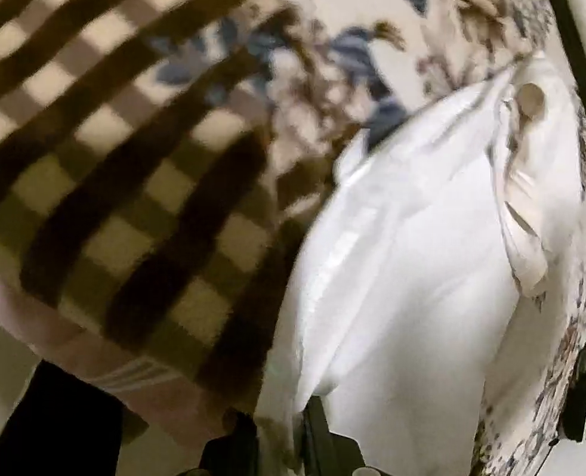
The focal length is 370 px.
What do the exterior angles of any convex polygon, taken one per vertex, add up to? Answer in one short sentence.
They add up to 360 degrees.
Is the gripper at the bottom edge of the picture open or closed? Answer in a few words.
closed on white fabric
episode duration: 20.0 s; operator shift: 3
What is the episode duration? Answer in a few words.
20.0 s
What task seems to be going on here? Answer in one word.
folding
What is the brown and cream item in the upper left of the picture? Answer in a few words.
a checkered blanket
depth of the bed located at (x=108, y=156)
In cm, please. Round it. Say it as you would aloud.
twelve centimetres
